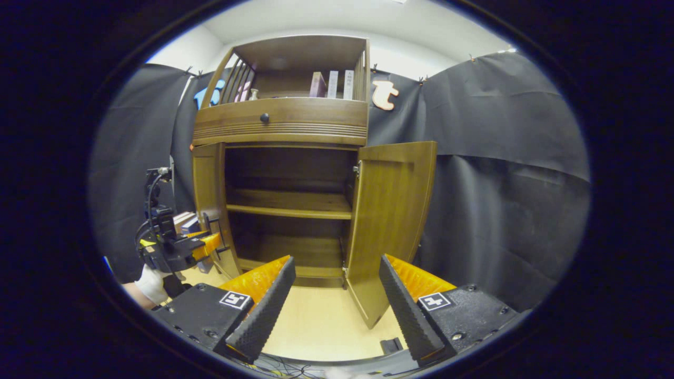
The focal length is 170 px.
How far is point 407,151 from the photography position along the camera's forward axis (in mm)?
213

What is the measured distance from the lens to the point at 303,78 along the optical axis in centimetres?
70.3

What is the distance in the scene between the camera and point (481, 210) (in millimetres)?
577

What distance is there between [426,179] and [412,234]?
0.274 feet

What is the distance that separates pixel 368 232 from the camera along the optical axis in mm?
383

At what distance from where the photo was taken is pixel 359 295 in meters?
0.420

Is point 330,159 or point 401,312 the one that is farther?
point 330,159

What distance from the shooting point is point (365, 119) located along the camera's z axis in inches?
16.62

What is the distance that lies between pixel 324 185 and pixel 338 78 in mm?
642

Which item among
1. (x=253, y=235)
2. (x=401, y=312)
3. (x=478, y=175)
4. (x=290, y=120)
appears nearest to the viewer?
(x=401, y=312)

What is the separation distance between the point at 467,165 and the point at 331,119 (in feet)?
2.397

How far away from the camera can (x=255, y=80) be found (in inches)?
25.99

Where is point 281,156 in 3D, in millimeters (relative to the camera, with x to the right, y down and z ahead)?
(-290, -216, 808)

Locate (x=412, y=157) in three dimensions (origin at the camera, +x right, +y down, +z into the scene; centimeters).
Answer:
(9.8, -5.4, 20.3)

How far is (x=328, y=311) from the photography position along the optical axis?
0.452 meters

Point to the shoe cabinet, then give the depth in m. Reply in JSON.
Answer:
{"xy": [287, 126], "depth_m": 0.410}

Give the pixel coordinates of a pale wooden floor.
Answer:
(326, 321)

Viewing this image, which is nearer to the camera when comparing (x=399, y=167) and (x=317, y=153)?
(x=399, y=167)

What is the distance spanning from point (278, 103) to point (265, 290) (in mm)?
490
